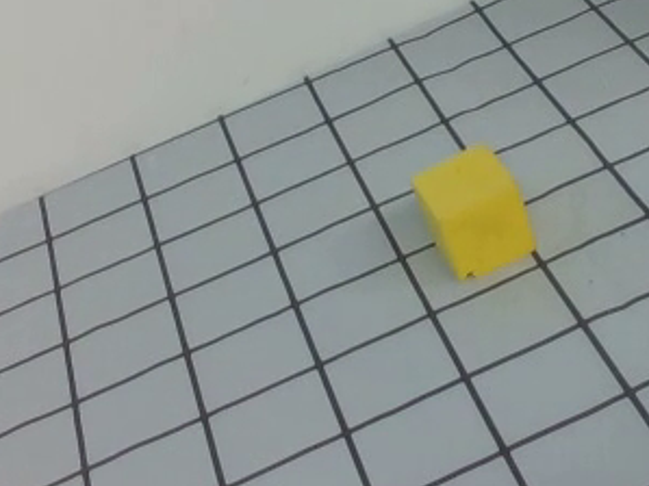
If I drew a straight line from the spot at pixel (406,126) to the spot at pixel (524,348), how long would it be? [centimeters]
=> I get 17.3 centimeters.
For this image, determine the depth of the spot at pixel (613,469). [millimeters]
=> Around 434 millimeters.
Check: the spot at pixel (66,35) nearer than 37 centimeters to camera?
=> nope
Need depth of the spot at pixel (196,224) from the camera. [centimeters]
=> About 62.3 centimeters from the camera.
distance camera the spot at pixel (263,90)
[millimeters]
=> Roughly 696 millimeters.
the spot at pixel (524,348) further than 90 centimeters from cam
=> nope
